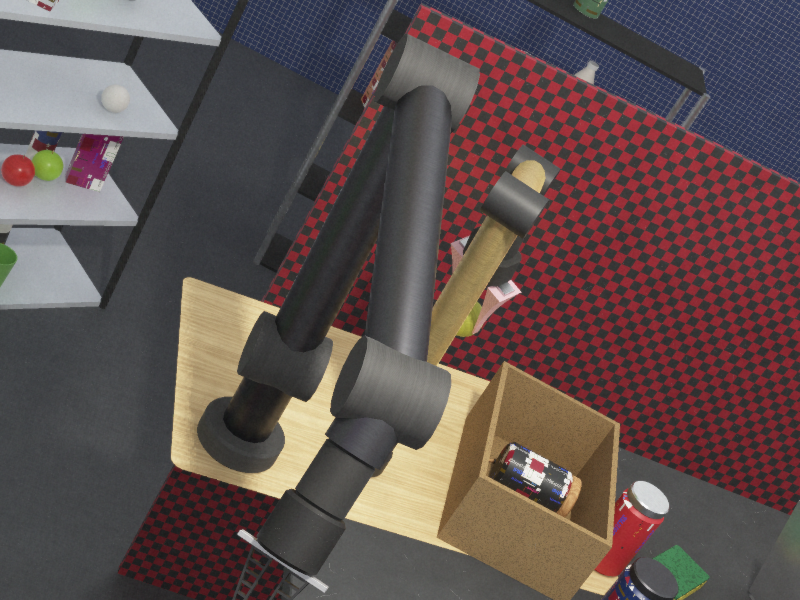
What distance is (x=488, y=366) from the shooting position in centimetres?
256.3

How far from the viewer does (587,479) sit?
2053mm

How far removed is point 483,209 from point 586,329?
964mm

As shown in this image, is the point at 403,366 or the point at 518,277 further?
the point at 518,277

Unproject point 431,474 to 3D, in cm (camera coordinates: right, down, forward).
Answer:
(4.5, 24.8, 196.2)

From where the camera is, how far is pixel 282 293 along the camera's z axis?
246.5 centimetres

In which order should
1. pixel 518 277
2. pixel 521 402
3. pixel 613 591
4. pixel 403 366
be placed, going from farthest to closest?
pixel 518 277, pixel 521 402, pixel 613 591, pixel 403 366

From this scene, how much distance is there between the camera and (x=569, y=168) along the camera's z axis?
7.665 ft

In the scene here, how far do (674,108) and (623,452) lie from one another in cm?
179.3

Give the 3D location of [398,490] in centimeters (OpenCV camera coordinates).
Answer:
(-0.2, 26.1, 189.8)

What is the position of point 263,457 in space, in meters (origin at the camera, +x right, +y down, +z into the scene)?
(-0.174, 0.201, 1.766)

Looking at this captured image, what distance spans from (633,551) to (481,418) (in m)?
0.283

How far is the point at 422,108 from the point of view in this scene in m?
1.535

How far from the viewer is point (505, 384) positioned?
6.782ft

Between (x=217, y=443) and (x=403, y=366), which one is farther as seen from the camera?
(x=217, y=443)

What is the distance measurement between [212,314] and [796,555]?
35.84 inches

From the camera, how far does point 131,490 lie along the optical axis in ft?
9.986

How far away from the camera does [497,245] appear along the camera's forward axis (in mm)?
1627

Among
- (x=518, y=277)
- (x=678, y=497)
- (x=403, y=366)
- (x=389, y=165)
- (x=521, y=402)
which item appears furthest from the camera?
(x=518, y=277)

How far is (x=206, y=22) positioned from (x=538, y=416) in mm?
1490

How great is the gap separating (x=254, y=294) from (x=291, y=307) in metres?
2.213

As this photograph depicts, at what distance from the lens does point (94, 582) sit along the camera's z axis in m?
2.789

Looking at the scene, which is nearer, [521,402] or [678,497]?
[521,402]
